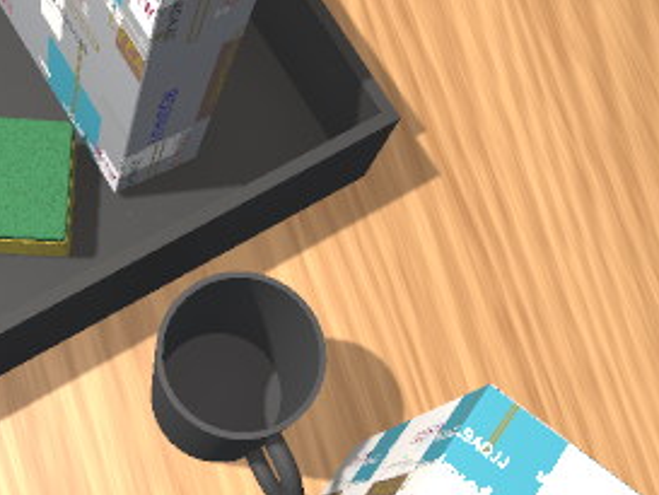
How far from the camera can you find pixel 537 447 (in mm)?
309

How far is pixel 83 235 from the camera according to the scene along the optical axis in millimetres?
495

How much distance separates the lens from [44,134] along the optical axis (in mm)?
477

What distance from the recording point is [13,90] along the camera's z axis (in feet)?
1.69
